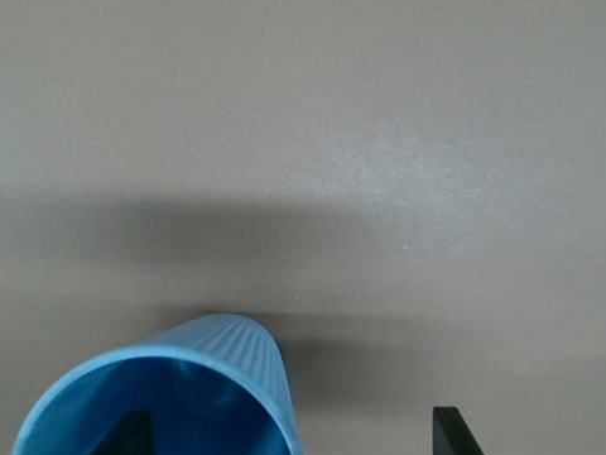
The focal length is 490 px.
**Estimate depth: the point at (82, 214).**
23.6 cm.

**what is distance of the point at (352, 20) to the camera**
22.8 cm.

**If I'm looking through this camera, how far away is the cup located at (171, 429)?**
21.4 cm.

**Measure how far the cup located at (171, 429) and the point at (316, 68) are from each other.**
17.5 cm.

**What depth does the camera see the point at (523, 417) at?**
23.4 cm.

